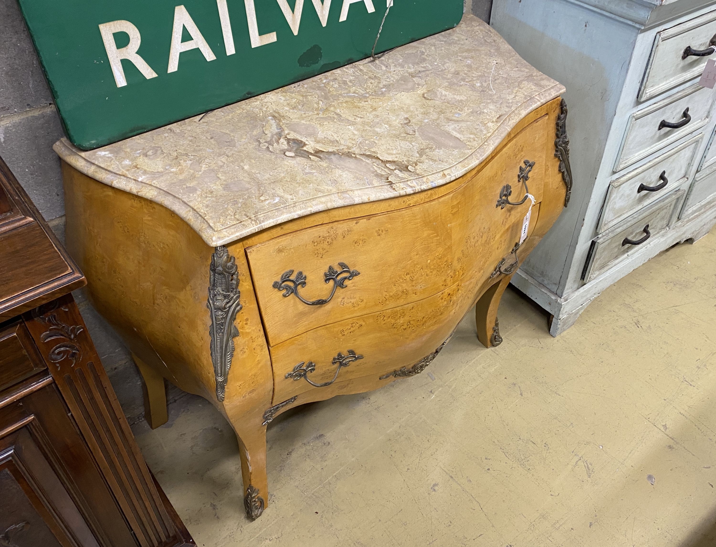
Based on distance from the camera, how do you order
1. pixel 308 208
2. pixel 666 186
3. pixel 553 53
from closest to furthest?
1. pixel 308 208
2. pixel 553 53
3. pixel 666 186

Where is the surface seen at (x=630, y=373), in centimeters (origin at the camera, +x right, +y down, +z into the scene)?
(81, 30, 166)

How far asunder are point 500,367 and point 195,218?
1.15 metres

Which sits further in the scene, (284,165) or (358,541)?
(358,541)

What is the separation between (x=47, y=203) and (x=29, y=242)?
0.46 meters

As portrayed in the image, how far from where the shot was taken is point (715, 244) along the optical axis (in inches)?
82.7

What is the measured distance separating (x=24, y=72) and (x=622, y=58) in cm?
118

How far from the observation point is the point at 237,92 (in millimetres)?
1087

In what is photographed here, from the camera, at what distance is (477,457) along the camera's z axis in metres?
1.46

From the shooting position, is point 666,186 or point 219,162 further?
point 666,186

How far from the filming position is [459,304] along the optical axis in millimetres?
1105

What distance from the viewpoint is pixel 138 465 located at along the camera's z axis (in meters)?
0.92

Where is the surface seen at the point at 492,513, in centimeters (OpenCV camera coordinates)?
(33, 58, 135)

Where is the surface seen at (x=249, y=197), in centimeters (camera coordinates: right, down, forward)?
(-17, -12, 85)

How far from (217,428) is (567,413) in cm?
97

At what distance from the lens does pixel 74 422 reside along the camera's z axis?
30.8 inches

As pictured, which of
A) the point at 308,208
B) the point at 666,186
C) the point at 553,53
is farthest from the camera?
the point at 666,186

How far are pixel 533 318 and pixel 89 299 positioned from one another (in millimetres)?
1324

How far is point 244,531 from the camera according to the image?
1.31 metres

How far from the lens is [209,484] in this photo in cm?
140

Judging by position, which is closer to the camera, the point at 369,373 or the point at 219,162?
the point at 219,162

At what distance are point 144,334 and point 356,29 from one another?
756mm

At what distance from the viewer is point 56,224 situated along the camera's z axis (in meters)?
1.12
